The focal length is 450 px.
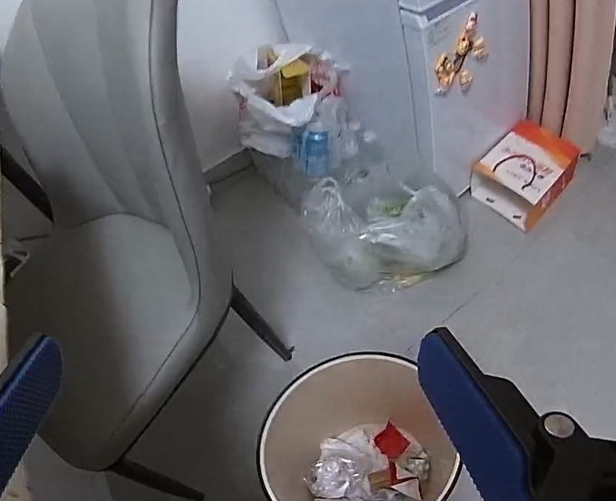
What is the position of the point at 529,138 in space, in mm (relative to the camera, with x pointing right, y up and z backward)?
(632, 292, -1132)

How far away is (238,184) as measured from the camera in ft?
4.707

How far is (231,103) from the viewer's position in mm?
1269

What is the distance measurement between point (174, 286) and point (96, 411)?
22.4cm

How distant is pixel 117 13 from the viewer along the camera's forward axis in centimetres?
47.4

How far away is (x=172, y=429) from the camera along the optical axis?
0.973m

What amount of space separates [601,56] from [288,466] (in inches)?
43.87

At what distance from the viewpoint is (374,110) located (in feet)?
3.571

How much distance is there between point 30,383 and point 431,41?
0.881 meters

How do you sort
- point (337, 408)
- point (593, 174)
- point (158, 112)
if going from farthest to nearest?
1. point (593, 174)
2. point (337, 408)
3. point (158, 112)

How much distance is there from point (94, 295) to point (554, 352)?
3.100ft

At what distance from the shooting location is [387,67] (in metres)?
0.929

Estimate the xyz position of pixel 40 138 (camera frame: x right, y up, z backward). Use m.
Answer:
(-0.480, 0.197, -0.693)

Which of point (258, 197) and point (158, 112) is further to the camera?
point (258, 197)

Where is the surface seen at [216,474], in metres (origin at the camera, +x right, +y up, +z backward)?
(-0.180, -0.496, -0.890)

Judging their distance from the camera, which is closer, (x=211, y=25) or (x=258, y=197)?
(x=211, y=25)

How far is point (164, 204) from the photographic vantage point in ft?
1.733

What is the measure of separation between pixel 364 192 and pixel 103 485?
93.6 cm

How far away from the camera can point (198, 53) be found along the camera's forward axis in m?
1.111

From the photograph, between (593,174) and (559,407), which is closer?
(559,407)

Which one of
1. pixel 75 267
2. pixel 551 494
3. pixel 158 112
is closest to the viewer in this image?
pixel 551 494

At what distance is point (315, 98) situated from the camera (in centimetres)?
103.2

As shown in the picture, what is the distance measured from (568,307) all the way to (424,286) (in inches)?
14.52
